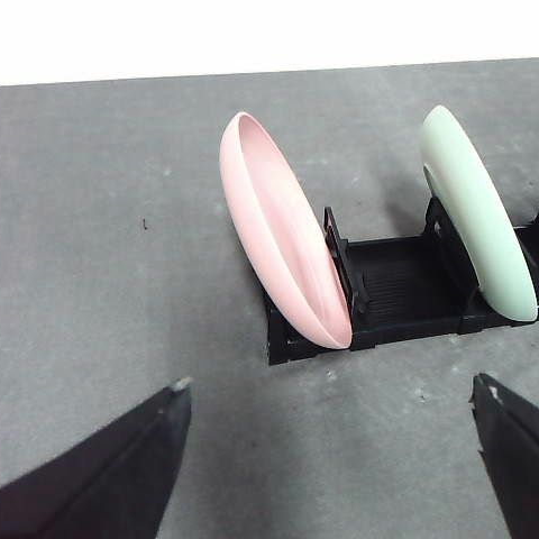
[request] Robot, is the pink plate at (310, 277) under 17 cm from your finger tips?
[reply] nope
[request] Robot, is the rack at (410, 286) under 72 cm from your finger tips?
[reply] yep
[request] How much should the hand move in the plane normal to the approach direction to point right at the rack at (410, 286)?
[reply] right by 7.5 cm, down by 12.0 cm
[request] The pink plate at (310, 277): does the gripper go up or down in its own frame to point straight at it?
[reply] down
